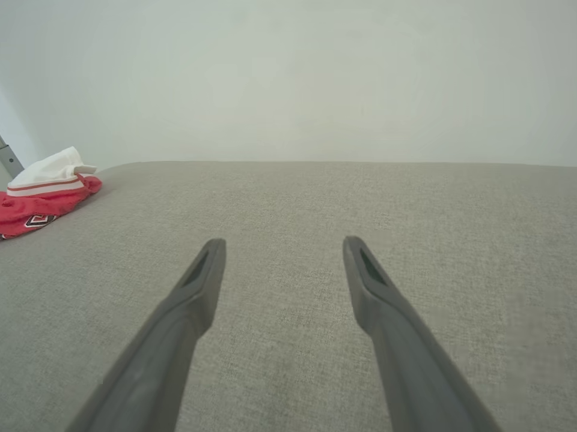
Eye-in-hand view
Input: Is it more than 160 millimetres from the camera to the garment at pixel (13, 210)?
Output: yes
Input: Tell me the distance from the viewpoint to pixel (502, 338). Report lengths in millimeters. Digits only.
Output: 160
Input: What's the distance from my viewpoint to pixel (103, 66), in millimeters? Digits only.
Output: 736
